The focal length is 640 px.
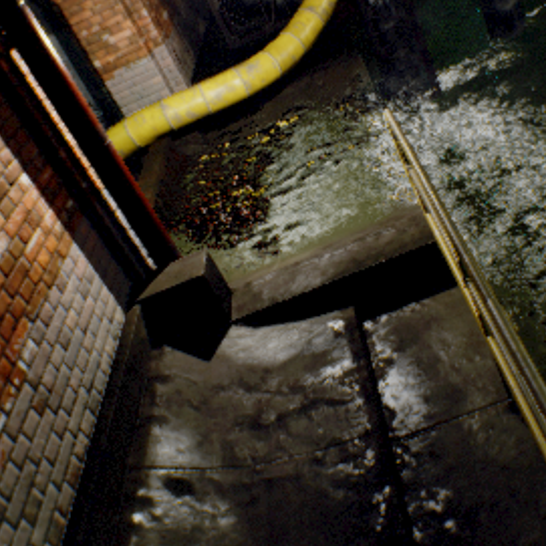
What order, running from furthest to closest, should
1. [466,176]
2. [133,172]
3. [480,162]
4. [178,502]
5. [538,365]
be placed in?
[480,162] → [466,176] → [538,365] → [133,172] → [178,502]

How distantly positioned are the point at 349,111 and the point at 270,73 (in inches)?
43.1

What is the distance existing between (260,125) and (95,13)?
7.90 feet

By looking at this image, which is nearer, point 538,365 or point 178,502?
point 178,502

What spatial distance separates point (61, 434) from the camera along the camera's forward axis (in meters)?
3.50

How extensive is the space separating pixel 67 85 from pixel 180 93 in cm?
372

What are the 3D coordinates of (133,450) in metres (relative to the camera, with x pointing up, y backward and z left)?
(-0.97, -3.88, 0.77)

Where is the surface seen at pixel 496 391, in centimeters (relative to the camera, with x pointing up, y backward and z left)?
(-64, -364, -126)

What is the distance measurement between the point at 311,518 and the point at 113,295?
2018mm

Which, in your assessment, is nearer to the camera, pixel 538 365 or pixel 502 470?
pixel 502 470

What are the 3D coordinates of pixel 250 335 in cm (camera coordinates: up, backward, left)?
(-41, -468, 14)

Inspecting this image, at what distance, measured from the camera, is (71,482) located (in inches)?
136

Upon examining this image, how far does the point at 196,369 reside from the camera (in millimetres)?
4400

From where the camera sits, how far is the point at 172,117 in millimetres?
7708

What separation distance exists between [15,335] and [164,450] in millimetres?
1062

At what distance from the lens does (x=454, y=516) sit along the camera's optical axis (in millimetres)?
3224

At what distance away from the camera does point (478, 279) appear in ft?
7.84

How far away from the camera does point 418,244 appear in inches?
177

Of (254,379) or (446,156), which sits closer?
(254,379)

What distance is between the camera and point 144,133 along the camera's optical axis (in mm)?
7796

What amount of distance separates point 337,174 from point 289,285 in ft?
9.18

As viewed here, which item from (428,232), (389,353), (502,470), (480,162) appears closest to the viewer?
(502,470)

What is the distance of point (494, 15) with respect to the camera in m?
10.2
